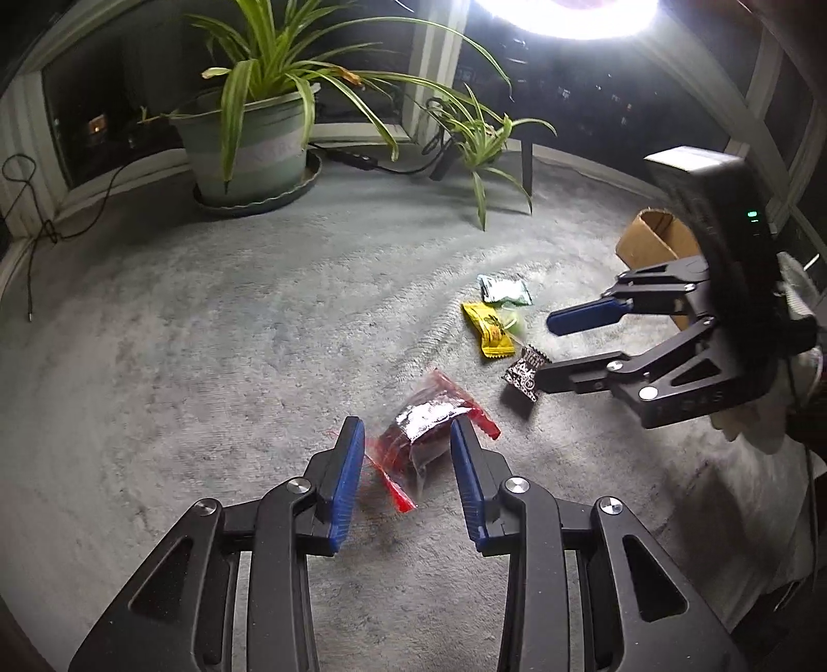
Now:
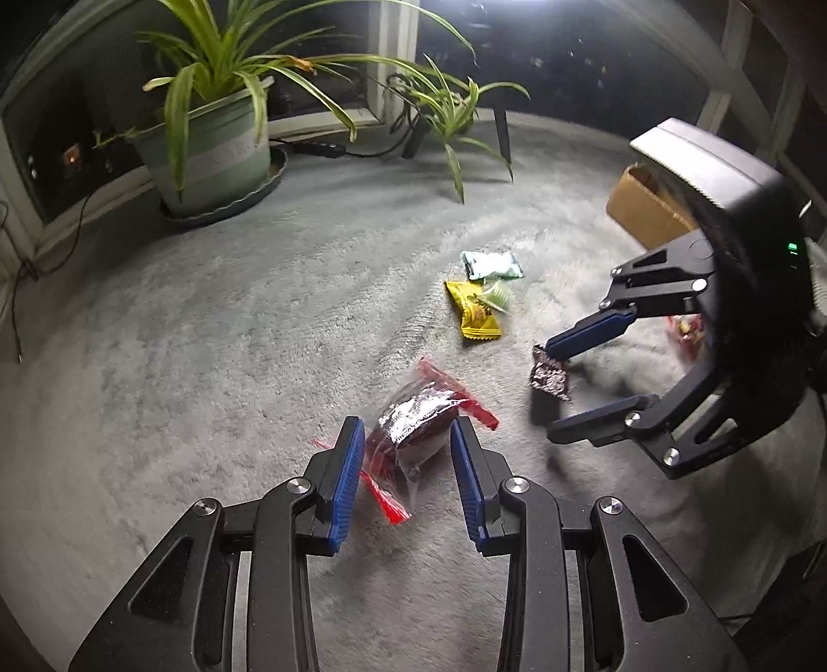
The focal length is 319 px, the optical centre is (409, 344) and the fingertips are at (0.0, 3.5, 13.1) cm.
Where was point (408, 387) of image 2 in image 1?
[423, 393]
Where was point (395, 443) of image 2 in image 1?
[411, 439]
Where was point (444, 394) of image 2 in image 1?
[456, 401]
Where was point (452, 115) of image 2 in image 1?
[483, 145]
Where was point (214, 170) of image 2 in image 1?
[256, 165]
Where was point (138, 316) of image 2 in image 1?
[162, 294]
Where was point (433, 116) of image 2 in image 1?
[465, 142]
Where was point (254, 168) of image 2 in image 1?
[292, 169]
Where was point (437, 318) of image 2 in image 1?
[450, 334]
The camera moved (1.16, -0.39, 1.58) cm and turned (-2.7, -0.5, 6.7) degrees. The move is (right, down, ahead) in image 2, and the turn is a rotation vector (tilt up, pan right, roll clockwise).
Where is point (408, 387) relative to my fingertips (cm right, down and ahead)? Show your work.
In image 1: (423, 393)
Lens distortion: small
Without the rotation = (423, 393) rotated by (2.7, 0.5, -6.7) degrees = (430, 376)
Parallax in x = 430 - 408 = 22 px
Pixels from centre = 430 - 409 = 21 px
Depth = (focal length * move right - pixels from centre * move ahead) / parallax = (319 * 1.16 - 21 * 1.58) / 22 = (370.04 - 33.18) / 22 = 336.86 / 22 = 15.3 cm
Right of the camera = (x - centre x) * depth / focal length = (408 - 409) * 15.3 / 319 = 0.0 cm
Down from the camera = (y - centre y) * depth / focal length = (387 - 344) * 15.3 / 319 = 2.1 cm
Offset = (right, down, depth) - fingertips = (0.0, 2.1, 15.3) - (0.0, 3.5, 13.1) = (0.0, -1.4, 2.2) cm
Between the fingers? no
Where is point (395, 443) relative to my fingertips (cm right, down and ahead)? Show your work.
In image 1: (411, 439)
Lens distortion: small
Without the rotation = (411, 439) rotated by (2.7, 0.5, -6.7) degrees = (424, 422)
Parallax in x = 424 - 395 = 29 px
Pixels from centre = 424 - 409 = 15 px
Depth = (focal length * move right - pixels from centre * move ahead) / parallax = (319 * 1.16 - 15 * 1.58) / 29 = (370.04 - 23.7) / 29 = 346.34 / 29 = 11.9 cm
Right of the camera = (x - centre x) * depth / focal length = (395 - 409) * 11.9 / 319 = -0.5 cm
Down from the camera = (y - centre y) * depth / focal length = (443 - 344) * 11.9 / 319 = 3.7 cm
Offset = (right, down, depth) - fingertips = (-0.5, 3.7, 11.9) - (0.0, 3.5, 13.1) = (-0.5, 0.2, -1.2) cm
Between the fingers? yes
